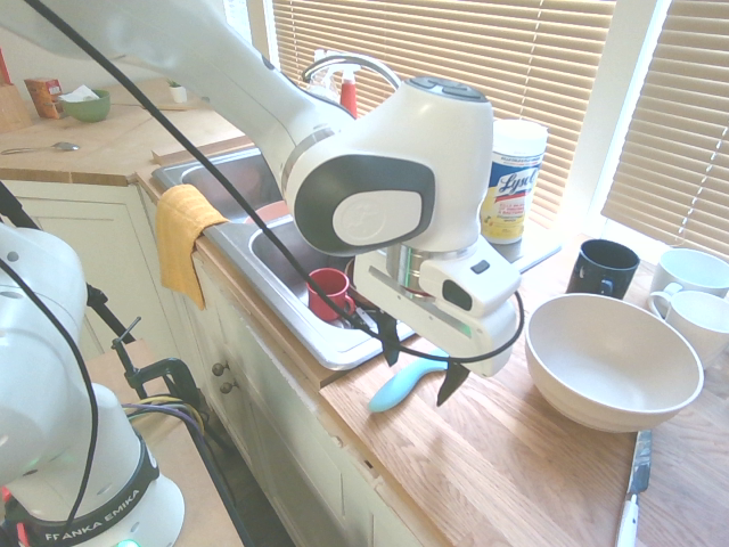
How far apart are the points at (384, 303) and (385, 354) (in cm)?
8.9
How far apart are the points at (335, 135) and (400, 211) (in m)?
0.08
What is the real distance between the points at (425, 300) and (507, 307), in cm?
8.3
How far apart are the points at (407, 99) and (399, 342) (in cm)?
31.6
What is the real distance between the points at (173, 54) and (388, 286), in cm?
29.3
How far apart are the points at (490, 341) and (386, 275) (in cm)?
14.0
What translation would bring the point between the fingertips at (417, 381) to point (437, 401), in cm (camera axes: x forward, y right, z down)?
-3.6, 1.9, 1.5
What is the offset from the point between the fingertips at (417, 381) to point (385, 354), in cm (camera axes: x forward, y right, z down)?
1.2, -3.9, -3.0
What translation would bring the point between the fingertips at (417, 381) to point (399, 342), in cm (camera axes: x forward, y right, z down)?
0.9, -2.2, -4.7
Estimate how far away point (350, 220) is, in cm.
33.3
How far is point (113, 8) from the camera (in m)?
0.23
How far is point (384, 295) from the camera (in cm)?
50.8
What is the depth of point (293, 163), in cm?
35.4
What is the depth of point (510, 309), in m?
0.41
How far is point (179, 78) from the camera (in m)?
0.34
